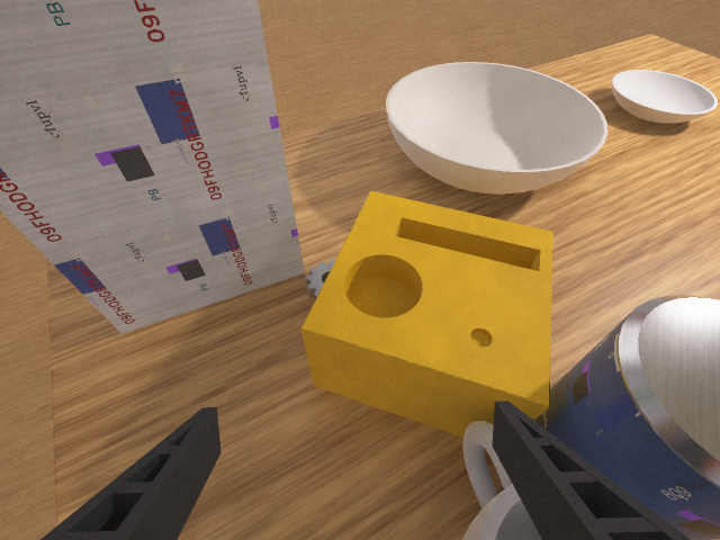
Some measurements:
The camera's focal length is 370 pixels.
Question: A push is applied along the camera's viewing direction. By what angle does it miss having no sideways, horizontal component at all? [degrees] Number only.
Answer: 39

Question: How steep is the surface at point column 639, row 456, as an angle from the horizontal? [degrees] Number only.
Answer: 90

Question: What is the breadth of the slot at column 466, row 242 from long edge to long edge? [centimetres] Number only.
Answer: 1.6

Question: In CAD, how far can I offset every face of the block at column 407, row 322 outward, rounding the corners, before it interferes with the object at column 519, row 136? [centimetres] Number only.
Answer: 6.7

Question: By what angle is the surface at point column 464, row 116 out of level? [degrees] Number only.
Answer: 34

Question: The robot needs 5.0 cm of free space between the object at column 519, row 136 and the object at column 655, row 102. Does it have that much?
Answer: yes

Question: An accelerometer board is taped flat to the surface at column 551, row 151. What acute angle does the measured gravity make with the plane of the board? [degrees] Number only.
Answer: 51

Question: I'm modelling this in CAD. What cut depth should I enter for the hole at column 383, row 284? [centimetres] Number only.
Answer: 2.0

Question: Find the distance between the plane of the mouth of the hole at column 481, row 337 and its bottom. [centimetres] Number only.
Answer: 0.3

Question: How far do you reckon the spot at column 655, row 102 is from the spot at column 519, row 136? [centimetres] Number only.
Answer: 20.7

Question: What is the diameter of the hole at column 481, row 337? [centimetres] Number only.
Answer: 1.0

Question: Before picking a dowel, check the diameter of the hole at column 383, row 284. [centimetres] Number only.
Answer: 4.0

